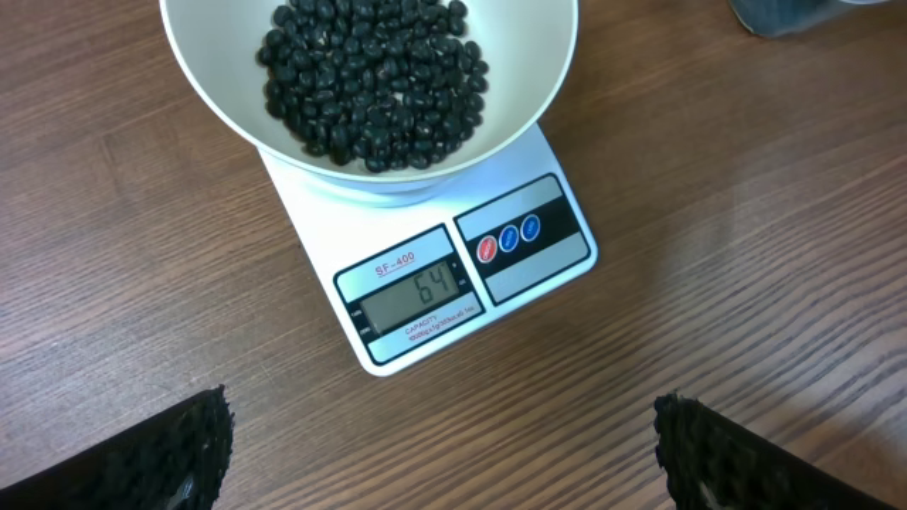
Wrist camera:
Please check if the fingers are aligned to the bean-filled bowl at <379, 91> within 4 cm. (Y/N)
N

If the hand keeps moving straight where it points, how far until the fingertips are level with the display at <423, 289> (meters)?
Around 0.148 m to go.

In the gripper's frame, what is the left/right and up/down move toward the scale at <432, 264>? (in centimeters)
It's 1.2 cm left and 4.4 cm down.

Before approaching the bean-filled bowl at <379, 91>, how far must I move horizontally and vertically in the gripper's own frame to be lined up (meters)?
Move 0.039 m left and 0.044 m up.

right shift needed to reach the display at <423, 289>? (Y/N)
N

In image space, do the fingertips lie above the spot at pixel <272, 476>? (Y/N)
Y.

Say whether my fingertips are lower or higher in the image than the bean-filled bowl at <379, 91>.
In the image, the fingertips appear lower than the bean-filled bowl at <379, 91>.

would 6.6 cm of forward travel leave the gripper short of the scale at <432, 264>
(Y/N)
Y

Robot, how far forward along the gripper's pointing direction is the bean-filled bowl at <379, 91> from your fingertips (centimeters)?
18.2 cm.

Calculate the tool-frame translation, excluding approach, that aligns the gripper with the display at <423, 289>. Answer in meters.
It's 0.017 m left and 0.056 m down.

